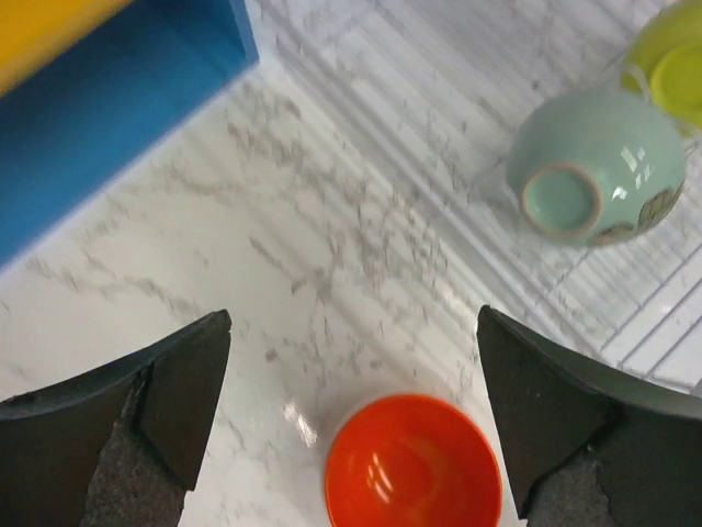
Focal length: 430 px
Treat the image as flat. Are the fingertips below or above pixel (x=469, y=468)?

Above.

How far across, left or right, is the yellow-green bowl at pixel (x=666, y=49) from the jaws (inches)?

Right: 9.1 inches.

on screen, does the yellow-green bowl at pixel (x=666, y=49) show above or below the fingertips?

Above.

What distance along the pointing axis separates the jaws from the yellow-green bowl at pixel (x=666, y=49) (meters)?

About 0.243 meters.

